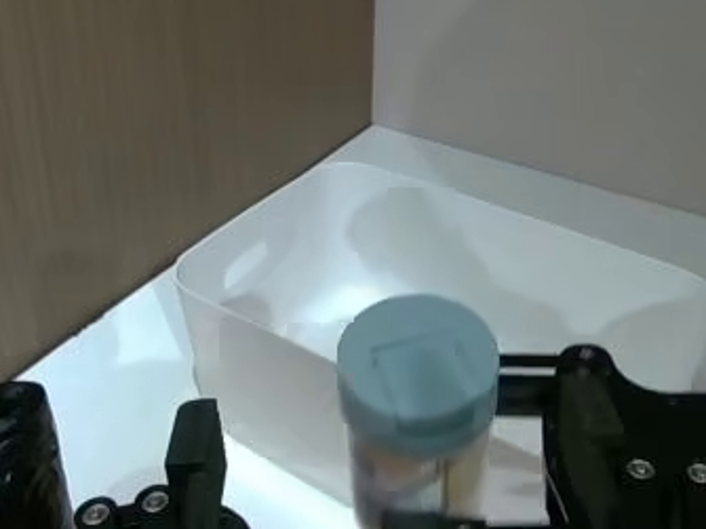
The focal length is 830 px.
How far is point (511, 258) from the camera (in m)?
0.587
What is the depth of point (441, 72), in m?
0.880
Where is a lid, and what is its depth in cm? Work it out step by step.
Pixel: (418, 359)
Edge pixels: (338, 376), (498, 376)
Span in pixels = 498 - 338 = 160 px
True span ~ 4.7 cm
Depth = focal length * true span / span in pixels = 830 * 4.7 / 160 = 24.4 cm
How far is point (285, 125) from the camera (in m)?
0.812
